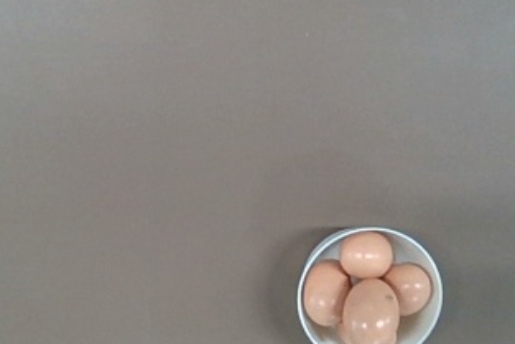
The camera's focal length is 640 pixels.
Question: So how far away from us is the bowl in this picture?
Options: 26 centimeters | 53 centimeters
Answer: 53 centimeters

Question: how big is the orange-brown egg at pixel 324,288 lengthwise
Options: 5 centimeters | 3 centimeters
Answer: 5 centimeters

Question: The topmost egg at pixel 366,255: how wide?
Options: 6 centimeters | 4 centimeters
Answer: 4 centimeters

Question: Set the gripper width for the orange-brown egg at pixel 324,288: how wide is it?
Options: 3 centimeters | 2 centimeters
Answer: 3 centimeters

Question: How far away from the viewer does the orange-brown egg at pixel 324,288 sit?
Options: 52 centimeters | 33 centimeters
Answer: 52 centimeters

